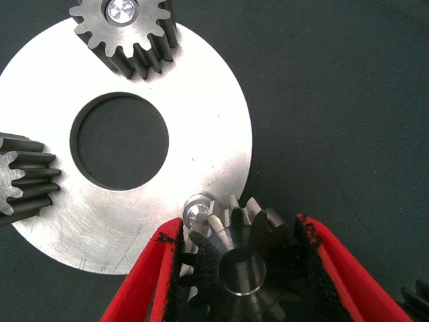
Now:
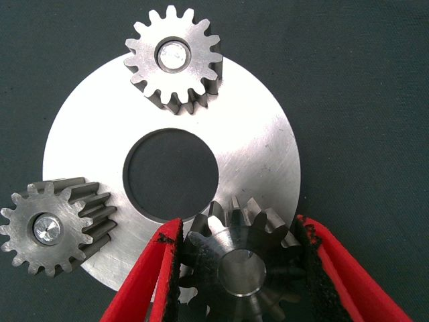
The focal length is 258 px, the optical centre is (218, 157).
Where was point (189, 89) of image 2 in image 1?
[135, 44]
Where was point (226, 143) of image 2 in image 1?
[178, 110]
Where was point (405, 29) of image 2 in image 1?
[361, 14]
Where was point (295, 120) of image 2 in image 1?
[251, 94]
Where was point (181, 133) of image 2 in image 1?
[136, 100]
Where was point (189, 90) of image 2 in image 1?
[135, 45]
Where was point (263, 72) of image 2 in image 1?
[221, 44]
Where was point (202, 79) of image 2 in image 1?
[149, 35]
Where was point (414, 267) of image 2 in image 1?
[363, 247]
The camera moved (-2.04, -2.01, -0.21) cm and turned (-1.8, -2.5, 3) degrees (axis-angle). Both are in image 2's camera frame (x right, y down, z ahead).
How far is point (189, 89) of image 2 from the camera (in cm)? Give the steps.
In image 1: (135, 44)
Lens distortion: small
Without the rotation = (135, 44) rotated by (1.8, 2.5, -3) degrees = (140, 40)
Parallax in x = 140 - 189 = -49 px
Pixels from centre = 140 - 218 = -78 px
Depth = (focal length * move right - pixels from centre * move ahead) / parallax = (258 * (-2.04) - (-78) * (-0.21)) / (-49) = (-526.32 - 16.38) / (-49) = -542.7 / (-49) = 11.1 cm
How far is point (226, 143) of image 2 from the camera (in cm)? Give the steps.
In image 1: (178, 110)
Lens distortion: small
Without the rotation = (178, 110) rotated by (1.8, 2.5, -3) degrees = (187, 104)
Parallax in x = 187 - 226 = -39 px
Pixels from centre = 187 - 218 = -31 px
Depth = (focal length * move right - pixels from centre * move ahead) / parallax = (258 * (-2.04) - (-31) * (-0.21)) / (-39) = (-526.32 - 6.51) / (-39) = -532.83 / (-39) = 13.7 cm
